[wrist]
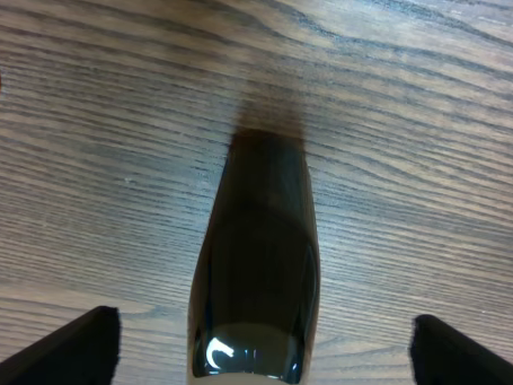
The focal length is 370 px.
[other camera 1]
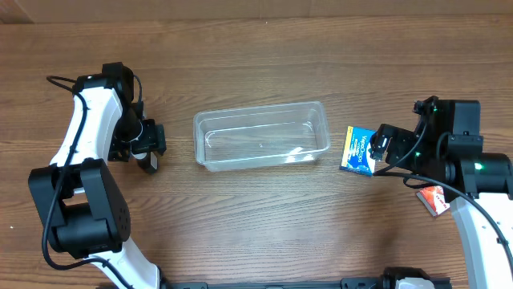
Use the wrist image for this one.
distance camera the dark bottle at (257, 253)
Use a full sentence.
The dark bottle at (257, 253) sits 9.0 centimetres from the camera.
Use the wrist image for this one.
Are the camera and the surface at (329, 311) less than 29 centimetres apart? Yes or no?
yes
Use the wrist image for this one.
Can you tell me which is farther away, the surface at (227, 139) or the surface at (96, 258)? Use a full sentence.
In terms of distance to the camera, between the surface at (227, 139) and the surface at (96, 258) the larger belongs to the surface at (96, 258).
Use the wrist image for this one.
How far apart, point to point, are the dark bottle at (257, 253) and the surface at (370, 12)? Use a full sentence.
In the real scene, the dark bottle at (257, 253) and the surface at (370, 12) are separated by 8.4 centimetres, point to point.
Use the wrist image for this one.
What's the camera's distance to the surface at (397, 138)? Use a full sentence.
Measured from the camera, the surface at (397, 138) is 13.6 centimetres away.
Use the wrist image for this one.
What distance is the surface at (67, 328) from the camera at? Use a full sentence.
Looking through the camera, the surface at (67, 328) is about 7.8 centimetres away.
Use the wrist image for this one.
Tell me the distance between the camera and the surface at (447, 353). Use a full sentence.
Measured from the camera, the surface at (447, 353) is 7.6 centimetres away.
